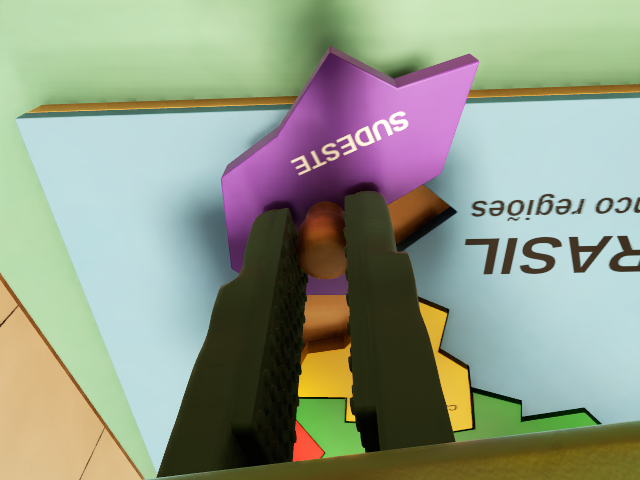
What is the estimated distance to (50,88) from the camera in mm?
192

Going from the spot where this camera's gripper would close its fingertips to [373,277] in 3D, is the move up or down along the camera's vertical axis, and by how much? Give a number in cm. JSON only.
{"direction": "down", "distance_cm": 1.8}

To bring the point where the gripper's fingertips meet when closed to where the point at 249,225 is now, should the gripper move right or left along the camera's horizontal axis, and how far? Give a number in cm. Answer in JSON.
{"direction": "left", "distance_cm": 2.4}

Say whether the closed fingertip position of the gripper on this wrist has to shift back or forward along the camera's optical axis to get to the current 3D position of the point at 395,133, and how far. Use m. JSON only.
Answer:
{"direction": "back", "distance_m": 0.021}

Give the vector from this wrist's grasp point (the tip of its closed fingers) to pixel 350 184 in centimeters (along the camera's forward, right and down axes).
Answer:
(-1.2, 0.7, -0.6)

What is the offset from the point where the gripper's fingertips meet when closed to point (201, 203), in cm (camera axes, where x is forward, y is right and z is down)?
(5.1, -5.3, -0.5)

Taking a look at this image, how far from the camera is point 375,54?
182mm

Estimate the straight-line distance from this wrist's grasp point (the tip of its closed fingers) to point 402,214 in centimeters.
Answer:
7.1

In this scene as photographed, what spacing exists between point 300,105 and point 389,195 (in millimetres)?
37

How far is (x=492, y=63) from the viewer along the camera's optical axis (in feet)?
0.600

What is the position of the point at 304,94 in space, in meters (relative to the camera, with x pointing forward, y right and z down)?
(0.120, -0.004, -0.038)

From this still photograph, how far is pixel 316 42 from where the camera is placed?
0.592 feet

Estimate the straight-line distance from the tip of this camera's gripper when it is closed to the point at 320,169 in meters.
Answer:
0.017

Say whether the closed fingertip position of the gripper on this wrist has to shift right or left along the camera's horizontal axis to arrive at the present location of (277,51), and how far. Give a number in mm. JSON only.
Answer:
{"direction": "left", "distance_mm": 19}

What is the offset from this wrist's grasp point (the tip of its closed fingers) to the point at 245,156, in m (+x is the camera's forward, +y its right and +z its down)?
(-0.012, -0.024, -0.014)

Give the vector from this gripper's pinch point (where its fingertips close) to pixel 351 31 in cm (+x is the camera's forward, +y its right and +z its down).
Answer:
(3.2, 1.0, -7.1)

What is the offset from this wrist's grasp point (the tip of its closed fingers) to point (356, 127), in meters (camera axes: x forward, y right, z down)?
(-0.021, 0.008, -0.020)

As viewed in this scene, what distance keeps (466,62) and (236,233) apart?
0.268ft

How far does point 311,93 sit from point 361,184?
0.098ft

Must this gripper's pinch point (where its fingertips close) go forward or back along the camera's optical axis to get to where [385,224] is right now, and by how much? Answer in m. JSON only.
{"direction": "back", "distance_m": 0.037}
